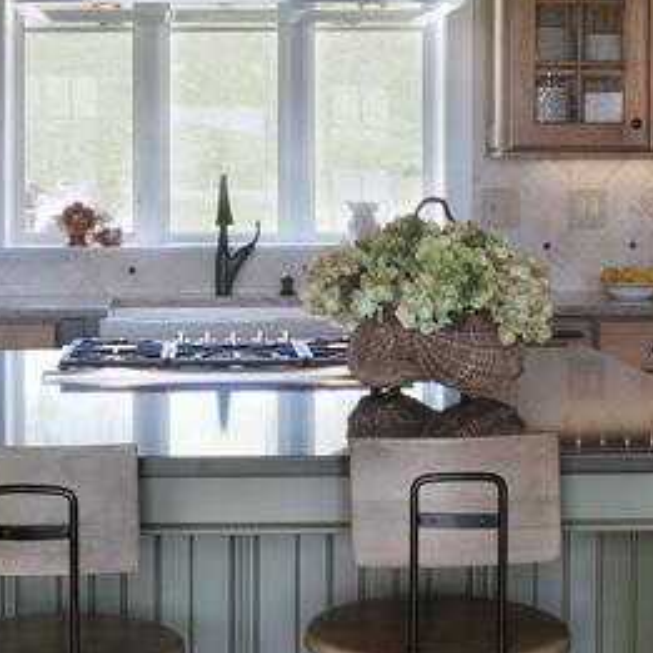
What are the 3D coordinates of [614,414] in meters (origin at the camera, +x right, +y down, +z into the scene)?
(0.51, 0.15, 2.89)

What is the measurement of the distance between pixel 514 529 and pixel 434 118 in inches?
143

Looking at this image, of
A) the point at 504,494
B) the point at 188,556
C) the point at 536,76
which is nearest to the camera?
the point at 504,494

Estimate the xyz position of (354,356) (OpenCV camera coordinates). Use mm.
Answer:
(49, 53, 2894)

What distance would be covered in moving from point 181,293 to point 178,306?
1.32ft

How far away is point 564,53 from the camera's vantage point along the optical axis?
219 inches

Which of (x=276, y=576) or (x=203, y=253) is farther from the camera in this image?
(x=203, y=253)

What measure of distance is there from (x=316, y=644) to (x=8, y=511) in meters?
0.54

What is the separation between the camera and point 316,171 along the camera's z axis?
5.91 meters

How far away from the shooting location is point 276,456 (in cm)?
250

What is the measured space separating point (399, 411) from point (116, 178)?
3208mm

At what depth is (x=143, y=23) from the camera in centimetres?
578

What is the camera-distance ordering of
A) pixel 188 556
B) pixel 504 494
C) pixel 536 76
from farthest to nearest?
1. pixel 536 76
2. pixel 188 556
3. pixel 504 494

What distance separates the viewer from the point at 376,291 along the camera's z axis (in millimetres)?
2837

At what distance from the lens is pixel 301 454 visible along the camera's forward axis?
99.1 inches

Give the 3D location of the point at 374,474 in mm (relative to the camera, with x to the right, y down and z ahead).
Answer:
(69, 218, 2411)

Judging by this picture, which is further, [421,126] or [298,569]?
[421,126]

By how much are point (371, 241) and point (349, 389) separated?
38 cm

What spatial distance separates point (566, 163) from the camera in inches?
232

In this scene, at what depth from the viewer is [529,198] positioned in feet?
19.3

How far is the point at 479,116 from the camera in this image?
5.78 metres

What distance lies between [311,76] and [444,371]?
126 inches

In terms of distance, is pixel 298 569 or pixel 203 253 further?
pixel 203 253
